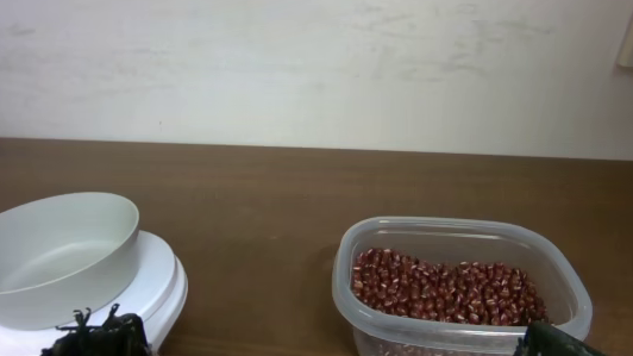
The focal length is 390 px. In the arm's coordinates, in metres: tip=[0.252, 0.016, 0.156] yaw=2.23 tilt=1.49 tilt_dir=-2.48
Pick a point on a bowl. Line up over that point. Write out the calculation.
Bowl: pixel (48, 256)
Spot straight below the gripper: below the picture
Gap right in the picture ~ -0.242 m
Gap up in the picture ~ 0.182 m
Picture right, in the arm's axes = (cos(yaw), sin(yaw)) = (cos(2.23), sin(2.23)) = (-0.612, 0.790)
Picture up, in the arm's axes = (-sin(yaw), cos(yaw)) = (-0.790, -0.612)
Move = gap right * picture right + gap up * picture up = -0.242 * (-0.612, 0.790) + 0.182 * (-0.790, -0.612) = (0.004, -0.303) m
Target = tip + move = (0.252, 0.016) + (0.004, -0.303) = (0.256, -0.287) m
Length of the move = sqrt(0.004**2 + (-0.303)**2) = 0.303 m
Lined up to begin with (within 0.02 m)? 0.303 >= 0.02, so no
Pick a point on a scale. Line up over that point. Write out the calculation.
Scale: pixel (0, 349)
Spot straight below the gripper: below the picture
Gap right in the picture ~ -0.219 m
Gap up in the picture ~ 0.098 m
Picture right, in the arm's axes = (cos(yaw), sin(yaw)) = (cos(2.23), sin(2.23)) = (-0.612, 0.790)
Picture up, in the arm's axes = (-sin(yaw), cos(yaw)) = (-0.790, -0.612)
Move = gap right * picture right + gap up * picture up = -0.219 * (-0.612, 0.790) + 0.098 * (-0.790, -0.612) = (0.057, -0.233) m
Target = tip + move = (0.252, 0.016) + (0.057, -0.233) = (0.309, -0.217) m
Length of the move = sqrt(0.057**2 + (-0.233)**2) = 0.240 m
Lined up to begin with (within 0.02 m)? 0.240 >= 0.02, so no
